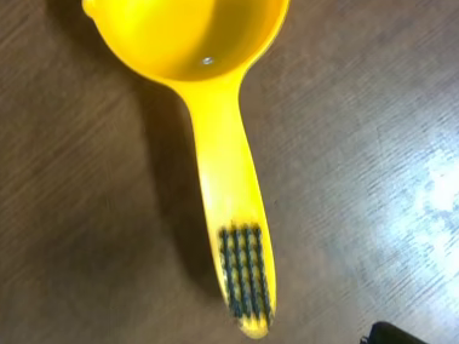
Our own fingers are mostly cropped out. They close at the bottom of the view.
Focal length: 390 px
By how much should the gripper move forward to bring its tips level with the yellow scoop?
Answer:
Still 0.097 meters.
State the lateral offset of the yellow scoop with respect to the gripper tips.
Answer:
From here, 0.003 meters to the right.
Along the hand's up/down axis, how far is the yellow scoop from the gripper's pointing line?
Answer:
That's 0.067 meters up, gripper frame.
